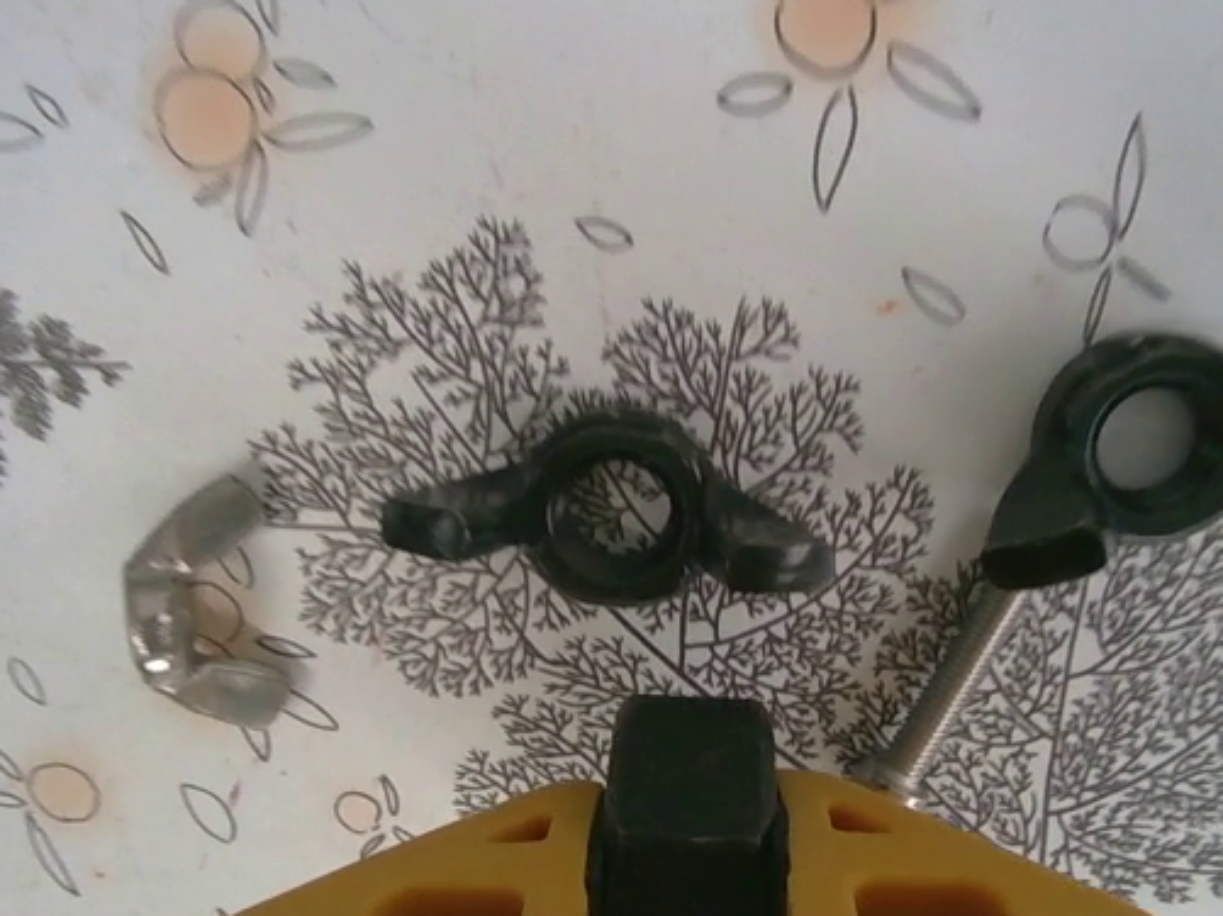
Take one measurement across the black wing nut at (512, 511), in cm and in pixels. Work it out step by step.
Real size ≈ 3.5 cm
Edges: (378, 522), (748, 494)
Size in the image = sqrt((748 - 378)^2 + (522 - 494)^2) = 371 px
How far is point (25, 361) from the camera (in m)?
0.101
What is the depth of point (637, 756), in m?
0.084
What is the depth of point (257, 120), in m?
0.094
